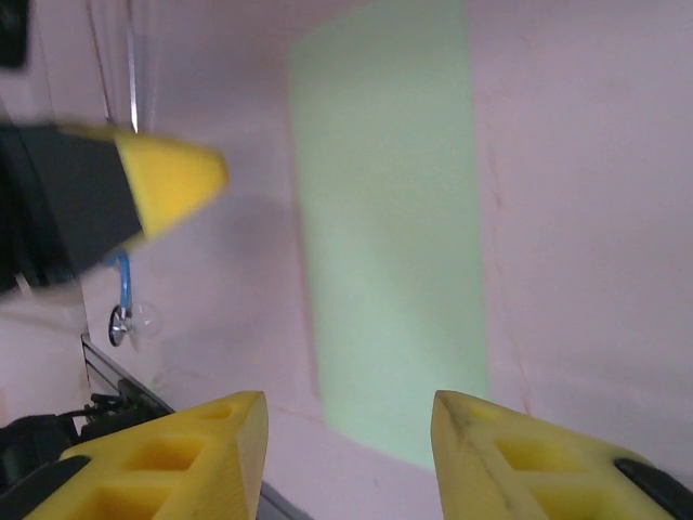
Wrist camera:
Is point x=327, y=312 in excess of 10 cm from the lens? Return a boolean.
True
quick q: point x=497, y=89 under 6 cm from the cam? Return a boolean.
False
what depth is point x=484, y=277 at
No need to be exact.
Around 15 cm.
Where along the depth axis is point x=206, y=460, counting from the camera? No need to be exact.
Around 6 cm.
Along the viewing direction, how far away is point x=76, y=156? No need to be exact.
Around 15 cm.
